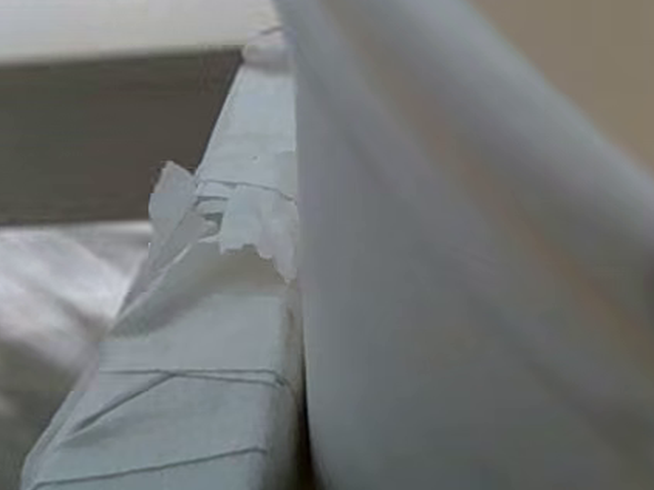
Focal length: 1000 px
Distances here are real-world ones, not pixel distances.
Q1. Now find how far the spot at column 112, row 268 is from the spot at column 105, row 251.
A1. 20 millimeters.

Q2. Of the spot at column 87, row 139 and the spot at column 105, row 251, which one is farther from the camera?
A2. The spot at column 105, row 251.

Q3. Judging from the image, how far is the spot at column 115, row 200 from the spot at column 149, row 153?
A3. 38 millimeters.

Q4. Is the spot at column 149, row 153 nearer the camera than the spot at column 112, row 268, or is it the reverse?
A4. The spot at column 149, row 153.

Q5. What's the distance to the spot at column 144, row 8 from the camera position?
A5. 456 millimeters.

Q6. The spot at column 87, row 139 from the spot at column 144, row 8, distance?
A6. 66 millimeters.

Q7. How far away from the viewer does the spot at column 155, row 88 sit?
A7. 446 millimeters.

